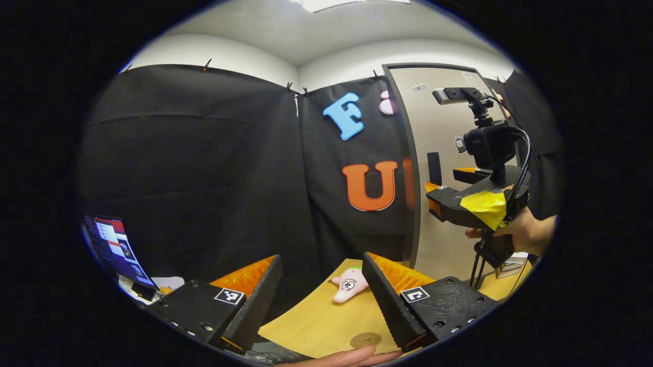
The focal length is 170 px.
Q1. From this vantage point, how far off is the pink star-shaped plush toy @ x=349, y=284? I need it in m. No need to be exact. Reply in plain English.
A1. From the viewpoint of this photo, the pink star-shaped plush toy @ x=349, y=284 is 0.50 m away.

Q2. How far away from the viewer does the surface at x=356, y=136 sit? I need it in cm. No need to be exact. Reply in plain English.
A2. The surface at x=356, y=136 lies at roughly 90 cm from the camera.

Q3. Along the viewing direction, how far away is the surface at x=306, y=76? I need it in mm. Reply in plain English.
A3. The depth of the surface at x=306, y=76 is 1483 mm.

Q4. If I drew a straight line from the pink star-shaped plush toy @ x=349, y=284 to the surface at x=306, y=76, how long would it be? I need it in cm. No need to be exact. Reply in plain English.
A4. Between the pink star-shaped plush toy @ x=349, y=284 and the surface at x=306, y=76, the distance is 210 cm.

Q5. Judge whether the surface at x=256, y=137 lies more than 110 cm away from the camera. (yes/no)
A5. No.

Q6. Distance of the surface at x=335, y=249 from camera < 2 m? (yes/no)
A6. Yes.

